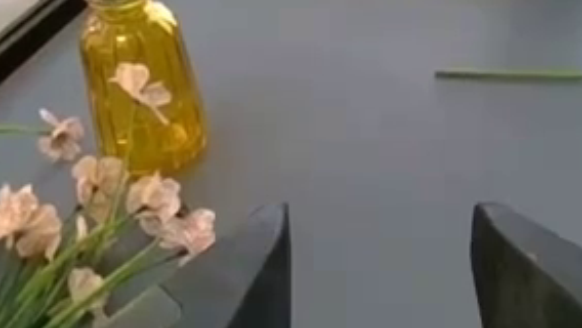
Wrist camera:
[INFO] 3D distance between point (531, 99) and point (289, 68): 0.168 metres
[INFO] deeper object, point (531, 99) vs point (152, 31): point (531, 99)
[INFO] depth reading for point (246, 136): 0.424 metres
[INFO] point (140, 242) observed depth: 0.366 metres
